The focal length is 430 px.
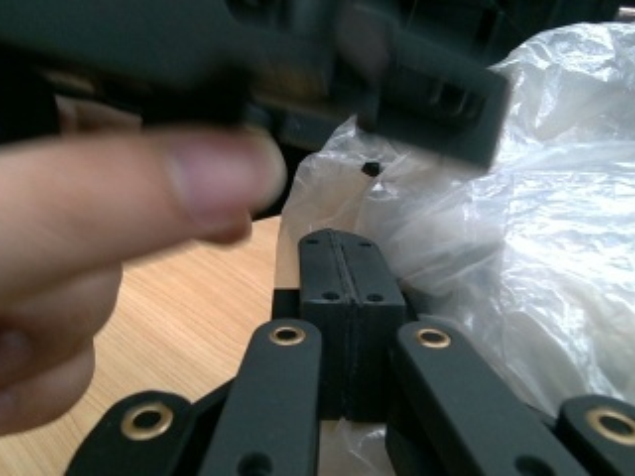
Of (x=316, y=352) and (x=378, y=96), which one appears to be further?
(x=316, y=352)

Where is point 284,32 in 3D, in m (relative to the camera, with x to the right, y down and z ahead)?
(-0.004, -0.024, 0.049)

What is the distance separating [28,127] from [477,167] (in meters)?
0.077

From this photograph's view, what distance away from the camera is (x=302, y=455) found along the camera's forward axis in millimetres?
60

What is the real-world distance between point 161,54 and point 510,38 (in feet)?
5.892

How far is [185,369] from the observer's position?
12.38 inches

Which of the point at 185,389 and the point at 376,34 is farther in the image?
the point at 185,389

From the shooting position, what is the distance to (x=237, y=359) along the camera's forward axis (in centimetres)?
33.7

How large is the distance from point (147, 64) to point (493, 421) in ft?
0.233

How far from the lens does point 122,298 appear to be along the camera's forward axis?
374 millimetres

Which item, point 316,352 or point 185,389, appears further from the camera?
point 185,389

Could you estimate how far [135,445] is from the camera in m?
0.064

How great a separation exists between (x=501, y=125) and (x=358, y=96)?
0.106 feet

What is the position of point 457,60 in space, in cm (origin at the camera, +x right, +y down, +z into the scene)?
(2.2, -2.8, 6.8)

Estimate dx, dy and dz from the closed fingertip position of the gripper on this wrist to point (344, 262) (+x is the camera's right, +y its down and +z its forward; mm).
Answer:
(4, 1, 12)

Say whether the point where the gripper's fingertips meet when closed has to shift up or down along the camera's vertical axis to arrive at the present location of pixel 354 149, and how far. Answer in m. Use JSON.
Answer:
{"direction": "up", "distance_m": 0.039}

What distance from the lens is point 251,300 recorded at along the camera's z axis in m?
0.419

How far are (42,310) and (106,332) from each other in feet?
0.972

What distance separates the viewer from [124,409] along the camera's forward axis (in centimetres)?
7.0

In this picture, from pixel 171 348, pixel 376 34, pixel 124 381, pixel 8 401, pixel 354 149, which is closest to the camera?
pixel 376 34

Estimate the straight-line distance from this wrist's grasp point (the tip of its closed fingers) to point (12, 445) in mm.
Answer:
236

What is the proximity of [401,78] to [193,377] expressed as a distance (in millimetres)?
294

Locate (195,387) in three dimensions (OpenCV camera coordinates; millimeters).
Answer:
(-87, 106, 301)

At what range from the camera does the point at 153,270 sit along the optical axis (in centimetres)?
42.9

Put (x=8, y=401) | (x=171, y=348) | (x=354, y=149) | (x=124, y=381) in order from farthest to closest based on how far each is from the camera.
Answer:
(x=171, y=348) → (x=124, y=381) → (x=354, y=149) → (x=8, y=401)

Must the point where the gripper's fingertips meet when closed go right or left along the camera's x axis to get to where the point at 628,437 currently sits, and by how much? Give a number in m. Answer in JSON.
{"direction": "right", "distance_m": 0.046}

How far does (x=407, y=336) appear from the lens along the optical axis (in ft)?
0.304
